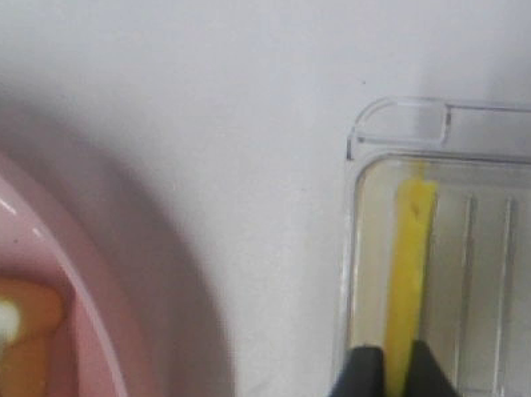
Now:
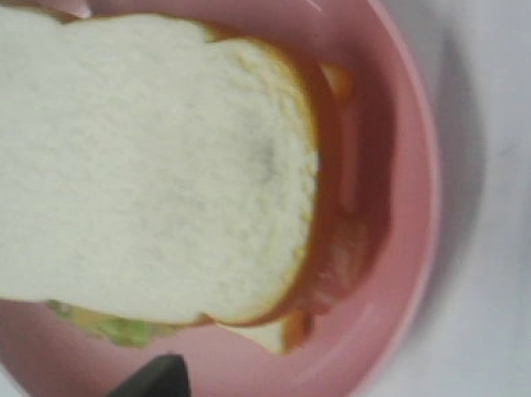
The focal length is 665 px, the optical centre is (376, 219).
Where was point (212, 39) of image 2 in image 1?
out of view
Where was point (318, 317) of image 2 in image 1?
out of view
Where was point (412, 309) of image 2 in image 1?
out of view
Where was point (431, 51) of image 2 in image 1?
[169, 262]
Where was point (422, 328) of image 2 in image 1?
out of view
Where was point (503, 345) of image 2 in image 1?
out of view
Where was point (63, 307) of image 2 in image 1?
out of view
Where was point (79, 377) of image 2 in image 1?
out of view
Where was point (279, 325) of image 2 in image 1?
out of view
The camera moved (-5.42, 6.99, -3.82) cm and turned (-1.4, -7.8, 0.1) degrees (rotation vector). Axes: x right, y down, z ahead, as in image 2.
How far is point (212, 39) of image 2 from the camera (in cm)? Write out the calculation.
Same point in image 1: out of view, so can't triangulate
Estimated depth ≈ 20.7 cm
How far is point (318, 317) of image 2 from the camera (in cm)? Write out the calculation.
Same point in image 1: out of view, so can't triangulate
Estimated depth ≈ 26.0 cm
